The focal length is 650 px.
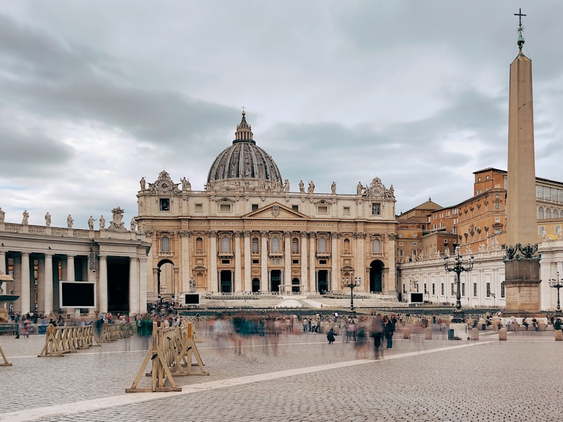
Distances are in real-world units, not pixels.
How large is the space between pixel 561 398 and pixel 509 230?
68.8 feet

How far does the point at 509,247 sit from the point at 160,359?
77.1ft

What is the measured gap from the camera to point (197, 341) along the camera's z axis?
2867cm

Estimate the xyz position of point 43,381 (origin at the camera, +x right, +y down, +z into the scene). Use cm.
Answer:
(-570, 410, 1574)

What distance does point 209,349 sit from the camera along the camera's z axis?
991 inches

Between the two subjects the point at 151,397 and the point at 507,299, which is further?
the point at 507,299

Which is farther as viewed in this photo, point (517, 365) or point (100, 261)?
point (100, 261)

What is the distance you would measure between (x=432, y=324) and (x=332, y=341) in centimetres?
1145

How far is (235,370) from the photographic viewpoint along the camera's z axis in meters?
17.9

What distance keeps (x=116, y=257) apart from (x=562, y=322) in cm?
3485

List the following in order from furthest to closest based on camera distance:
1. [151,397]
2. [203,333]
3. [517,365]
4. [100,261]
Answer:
[100,261]
[203,333]
[517,365]
[151,397]

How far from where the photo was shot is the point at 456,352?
23.0m

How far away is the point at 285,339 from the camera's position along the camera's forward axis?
30.0 m

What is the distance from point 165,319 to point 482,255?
4155 centimetres

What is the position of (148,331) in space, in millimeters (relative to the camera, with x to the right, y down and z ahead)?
(-5837, 5270, 28662)

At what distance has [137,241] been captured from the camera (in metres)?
55.7

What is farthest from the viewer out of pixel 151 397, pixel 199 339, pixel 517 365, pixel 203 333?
pixel 203 333

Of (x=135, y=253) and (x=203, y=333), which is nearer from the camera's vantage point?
(x=203, y=333)

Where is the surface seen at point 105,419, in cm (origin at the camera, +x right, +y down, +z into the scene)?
(-301, 356, 1117)

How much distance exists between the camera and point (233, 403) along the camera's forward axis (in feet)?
41.5

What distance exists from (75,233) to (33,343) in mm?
25237

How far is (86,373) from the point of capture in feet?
56.5

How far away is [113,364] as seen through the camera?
19.5m
